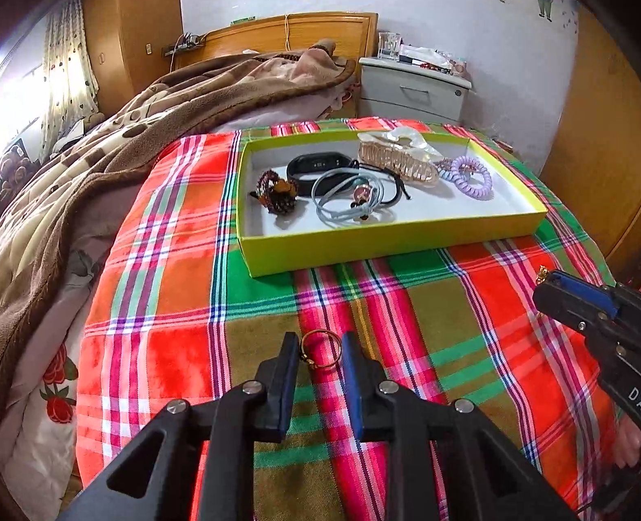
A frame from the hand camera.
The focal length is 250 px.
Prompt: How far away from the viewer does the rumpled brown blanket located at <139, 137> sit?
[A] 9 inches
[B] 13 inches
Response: [B] 13 inches

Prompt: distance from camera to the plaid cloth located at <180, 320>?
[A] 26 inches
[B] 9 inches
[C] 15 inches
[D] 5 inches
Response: [D] 5 inches

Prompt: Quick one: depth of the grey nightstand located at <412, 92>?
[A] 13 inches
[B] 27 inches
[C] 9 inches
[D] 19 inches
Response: [B] 27 inches

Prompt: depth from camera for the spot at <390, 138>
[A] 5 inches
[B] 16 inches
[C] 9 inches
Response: [C] 9 inches

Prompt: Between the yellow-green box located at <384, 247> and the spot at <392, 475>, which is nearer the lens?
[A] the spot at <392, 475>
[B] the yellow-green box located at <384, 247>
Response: [A] the spot at <392, 475>

